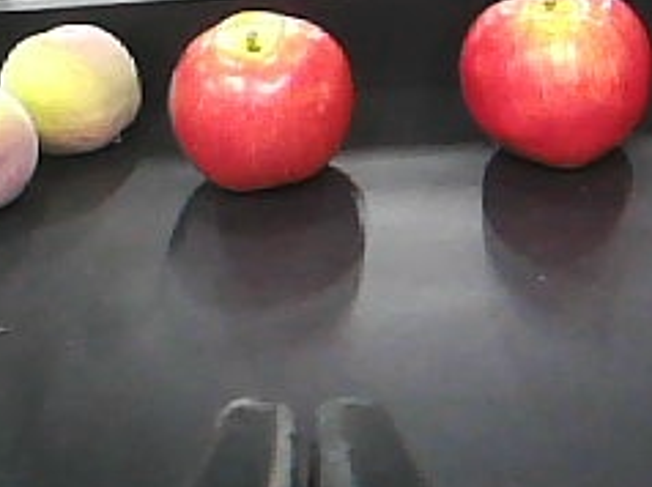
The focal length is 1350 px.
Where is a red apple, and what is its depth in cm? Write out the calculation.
Location: (261, 99)
Edge pixels: (171, 101), (354, 101)
Apparent size = 354 - 171 = 183 px
Real size ≈ 9.6 cm
Depth = focal length × real size / apparent size = 1350 × 9.6 / 183 = 70.8 cm
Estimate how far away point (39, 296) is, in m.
0.66
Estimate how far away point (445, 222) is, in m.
0.68
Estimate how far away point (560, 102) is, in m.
0.67
